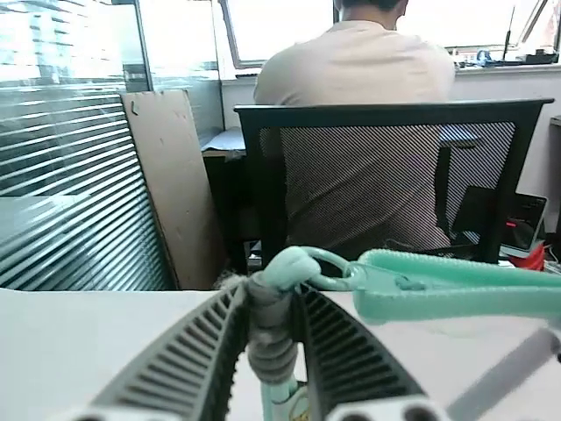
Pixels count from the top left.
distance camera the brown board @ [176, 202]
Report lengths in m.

1.190 m

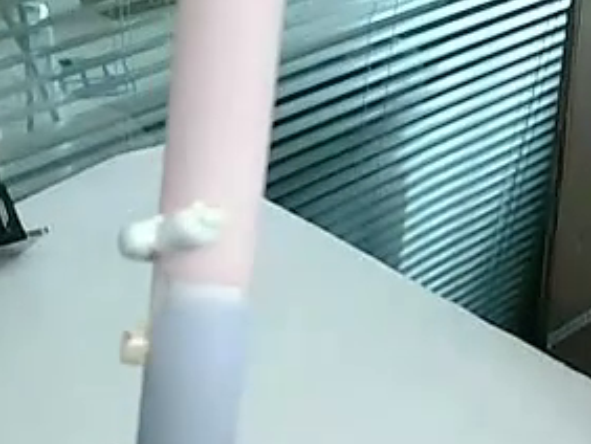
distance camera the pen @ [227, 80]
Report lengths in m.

0.127 m

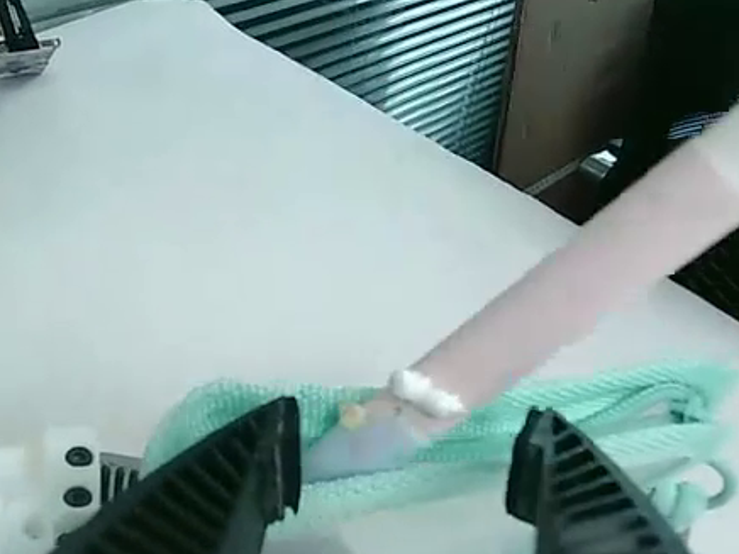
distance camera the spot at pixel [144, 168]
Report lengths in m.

0.548 m

